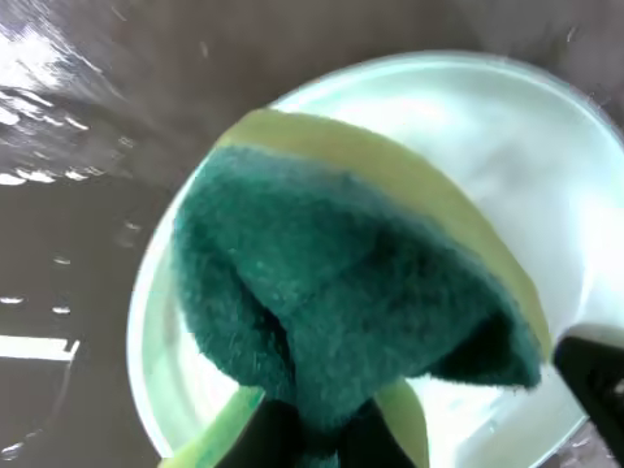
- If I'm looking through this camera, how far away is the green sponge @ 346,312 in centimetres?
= 6.6
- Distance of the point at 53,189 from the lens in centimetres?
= 12.8
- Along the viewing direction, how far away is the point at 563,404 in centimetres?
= 18.1
